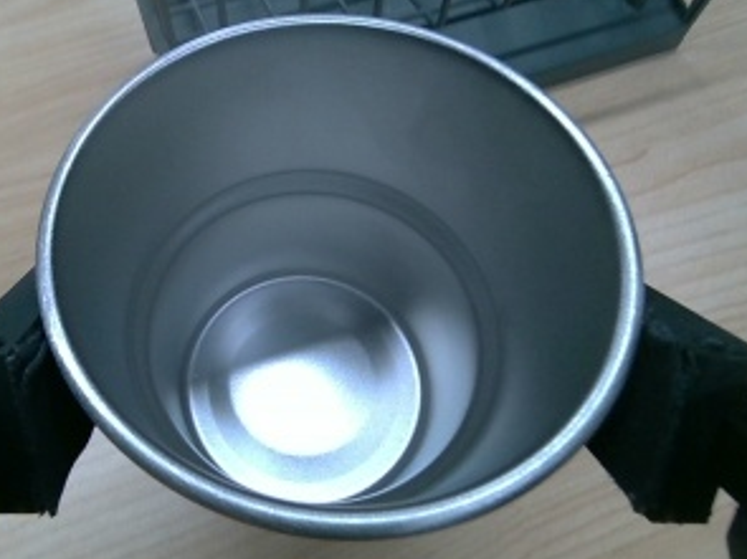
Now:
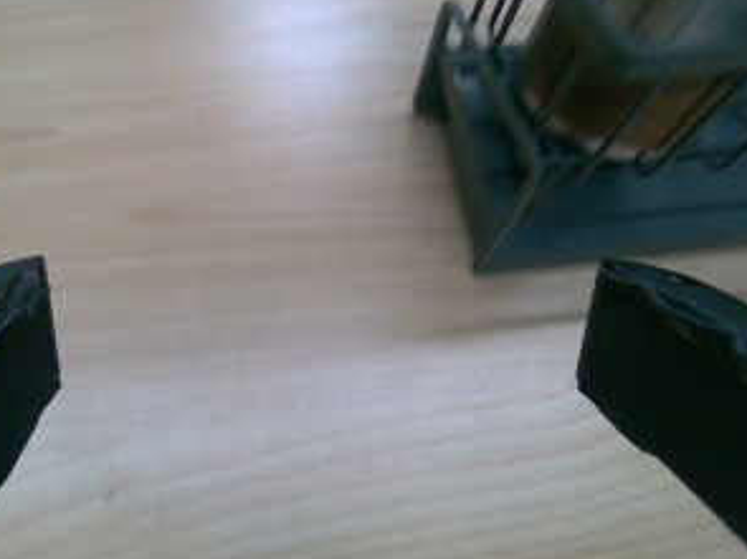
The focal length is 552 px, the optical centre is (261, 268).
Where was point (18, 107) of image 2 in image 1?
out of view
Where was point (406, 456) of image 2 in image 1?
hidden
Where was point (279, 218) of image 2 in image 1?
[26, 181]
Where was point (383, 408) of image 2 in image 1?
hidden
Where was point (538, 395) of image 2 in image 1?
hidden
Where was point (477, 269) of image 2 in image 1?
hidden
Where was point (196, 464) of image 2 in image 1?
out of view
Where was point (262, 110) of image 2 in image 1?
[15, 85]
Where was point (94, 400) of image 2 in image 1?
out of view
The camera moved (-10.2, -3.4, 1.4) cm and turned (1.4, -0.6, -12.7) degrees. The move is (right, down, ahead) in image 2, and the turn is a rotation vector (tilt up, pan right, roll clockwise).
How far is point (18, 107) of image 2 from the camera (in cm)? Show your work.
Same point in image 1: out of view, so can't triangulate
Depth by eye ≈ 26.9 cm
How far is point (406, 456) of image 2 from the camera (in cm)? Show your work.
Same point in image 1: hidden, so can't triangulate
Depth by eye ≈ 18.8 cm
